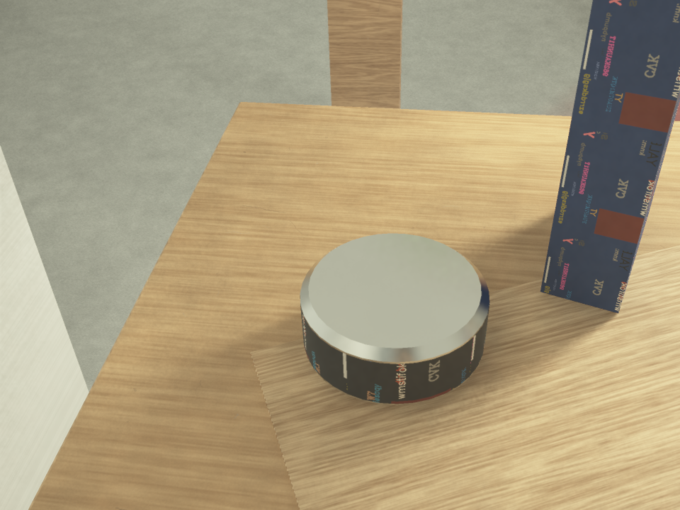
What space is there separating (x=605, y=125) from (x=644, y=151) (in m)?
0.020

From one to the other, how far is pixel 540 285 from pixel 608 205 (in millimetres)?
65

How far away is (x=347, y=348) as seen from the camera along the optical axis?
0.318m

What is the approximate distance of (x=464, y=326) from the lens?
0.322m

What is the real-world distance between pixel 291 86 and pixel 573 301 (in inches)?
66.31

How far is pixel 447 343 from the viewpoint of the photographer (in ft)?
1.038

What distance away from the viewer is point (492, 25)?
7.369ft

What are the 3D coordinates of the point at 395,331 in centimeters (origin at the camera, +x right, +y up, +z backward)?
(2.3, -3.2, -32.0)

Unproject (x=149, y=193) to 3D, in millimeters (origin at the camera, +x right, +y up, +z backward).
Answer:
(-404, 130, -1623)

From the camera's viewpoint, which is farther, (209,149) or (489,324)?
(209,149)

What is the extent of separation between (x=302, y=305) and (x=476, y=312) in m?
0.076

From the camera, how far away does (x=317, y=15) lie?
2349 millimetres

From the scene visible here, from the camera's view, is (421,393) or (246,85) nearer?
(421,393)

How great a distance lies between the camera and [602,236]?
352 millimetres

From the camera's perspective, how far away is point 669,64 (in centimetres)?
29.4

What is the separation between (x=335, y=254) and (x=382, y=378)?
6.9cm

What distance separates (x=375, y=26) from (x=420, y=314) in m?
1.317

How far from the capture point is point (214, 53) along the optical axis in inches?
84.94

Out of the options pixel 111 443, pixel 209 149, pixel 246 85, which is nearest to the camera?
pixel 111 443

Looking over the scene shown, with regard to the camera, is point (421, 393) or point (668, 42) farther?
point (421, 393)

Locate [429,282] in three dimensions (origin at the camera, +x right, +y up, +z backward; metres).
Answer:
(0.040, -0.013, -0.344)

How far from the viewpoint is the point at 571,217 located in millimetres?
353

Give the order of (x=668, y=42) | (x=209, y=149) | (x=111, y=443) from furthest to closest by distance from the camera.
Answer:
(x=209, y=149) > (x=111, y=443) > (x=668, y=42)
